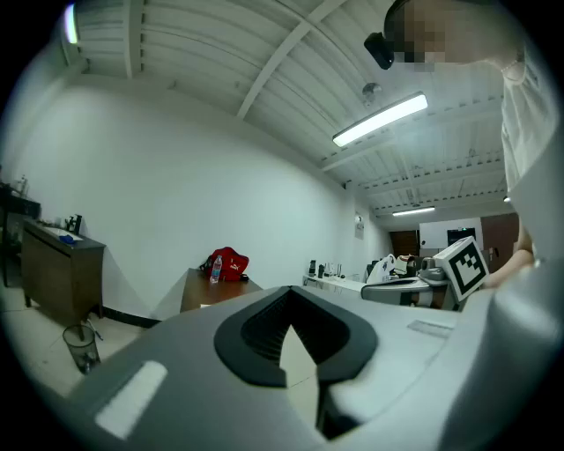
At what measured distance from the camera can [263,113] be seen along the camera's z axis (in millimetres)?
1533

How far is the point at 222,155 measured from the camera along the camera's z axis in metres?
1.340

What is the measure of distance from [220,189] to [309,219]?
1370mm

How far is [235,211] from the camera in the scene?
4.619 feet

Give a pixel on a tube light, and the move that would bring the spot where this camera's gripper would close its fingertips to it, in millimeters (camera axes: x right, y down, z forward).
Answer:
[381,120], offset (1011, -1154, 888)

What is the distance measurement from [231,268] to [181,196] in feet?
2.734

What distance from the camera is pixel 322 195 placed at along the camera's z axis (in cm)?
237.5

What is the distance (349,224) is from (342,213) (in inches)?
11.18

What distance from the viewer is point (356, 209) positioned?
2.743 metres

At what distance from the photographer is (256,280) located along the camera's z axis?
148.4 centimetres

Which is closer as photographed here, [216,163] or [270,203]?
[216,163]

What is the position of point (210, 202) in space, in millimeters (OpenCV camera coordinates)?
(-756, -229, 1249)

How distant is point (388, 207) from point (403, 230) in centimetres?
179.7

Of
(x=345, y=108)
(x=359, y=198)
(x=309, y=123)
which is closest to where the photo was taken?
(x=345, y=108)

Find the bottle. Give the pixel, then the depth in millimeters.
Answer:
(214, 269), 939 millimeters

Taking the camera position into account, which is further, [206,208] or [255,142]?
[255,142]

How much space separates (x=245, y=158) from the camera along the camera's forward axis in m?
1.510

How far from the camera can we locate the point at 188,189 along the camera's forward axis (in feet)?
3.679

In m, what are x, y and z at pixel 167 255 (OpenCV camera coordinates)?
(-1.065, 0.288, 0.975)
